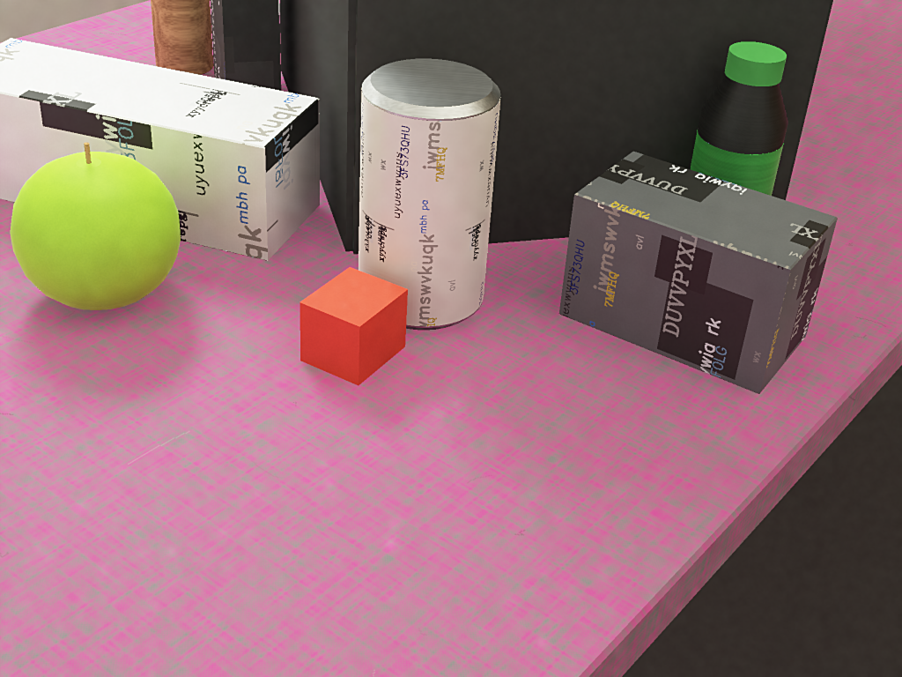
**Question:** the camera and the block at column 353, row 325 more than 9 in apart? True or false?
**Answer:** true

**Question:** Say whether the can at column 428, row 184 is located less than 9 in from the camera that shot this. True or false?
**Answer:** false

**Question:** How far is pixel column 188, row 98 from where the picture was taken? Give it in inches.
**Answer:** 26.5 in

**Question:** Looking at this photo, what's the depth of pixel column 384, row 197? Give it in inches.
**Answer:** 22.9 in

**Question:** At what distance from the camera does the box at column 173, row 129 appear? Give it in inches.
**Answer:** 25.3 in

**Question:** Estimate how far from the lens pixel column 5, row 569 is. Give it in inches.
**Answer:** 18.5 in

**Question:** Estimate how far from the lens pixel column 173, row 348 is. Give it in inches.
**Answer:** 23.5 in

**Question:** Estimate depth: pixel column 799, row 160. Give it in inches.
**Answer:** 32.1 in

